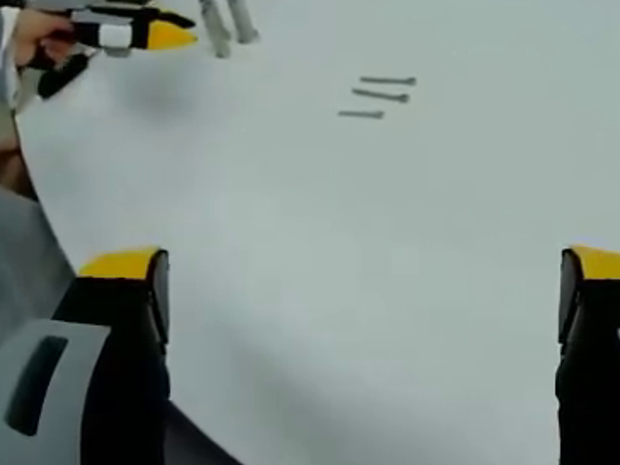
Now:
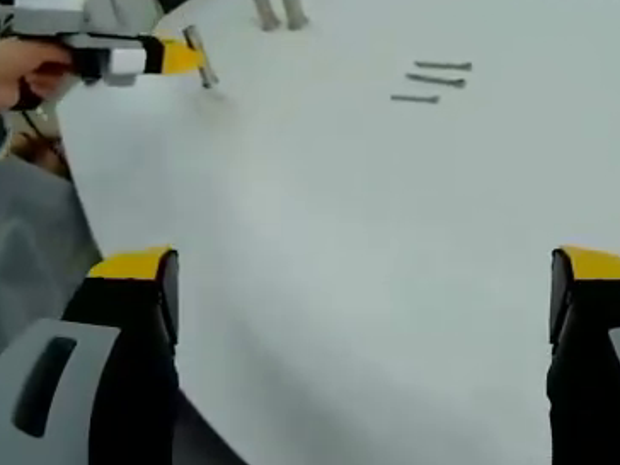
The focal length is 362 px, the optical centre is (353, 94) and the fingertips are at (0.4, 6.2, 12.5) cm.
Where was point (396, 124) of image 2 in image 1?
[346, 139]
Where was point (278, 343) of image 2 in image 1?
[256, 345]
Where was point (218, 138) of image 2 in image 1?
[174, 153]
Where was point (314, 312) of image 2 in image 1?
[284, 316]
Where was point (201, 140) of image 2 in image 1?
[157, 151]
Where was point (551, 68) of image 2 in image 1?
[494, 81]
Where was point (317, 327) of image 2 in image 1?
[290, 330]
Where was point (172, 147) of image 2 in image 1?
[130, 160]
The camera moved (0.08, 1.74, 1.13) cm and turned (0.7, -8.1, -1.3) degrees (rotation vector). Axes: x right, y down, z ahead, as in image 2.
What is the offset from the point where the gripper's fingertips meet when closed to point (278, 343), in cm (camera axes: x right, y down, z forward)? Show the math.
Same point in image 1: (256, 345)
Lens distortion: too large to triangulate
Estimated depth ≈ 16.3 cm
Right of the camera ≈ -4.2 cm
Down from the camera ≈ 13.8 cm
Offset = (right, down, depth) - fingertips = (-4.2, 13.8, 16.3) - (0.4, 6.2, 12.5) = (-4.6, 7.6, 3.8) cm
Is that point where the fingertips would close? no
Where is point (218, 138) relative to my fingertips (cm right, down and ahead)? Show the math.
Same point in image 1: (174, 153)
Lens distortion: too large to triangulate
Estimated depth ≈ 30.7 cm
Right of the camera ≈ -12.1 cm
Down from the camera ≈ 4.0 cm
Offset = (right, down, depth) - fingertips = (-12.1, 4.0, 30.7) - (0.4, 6.2, 12.5) = (-12.5, -2.2, 18.2) cm
Is that point where the fingertips would close? no
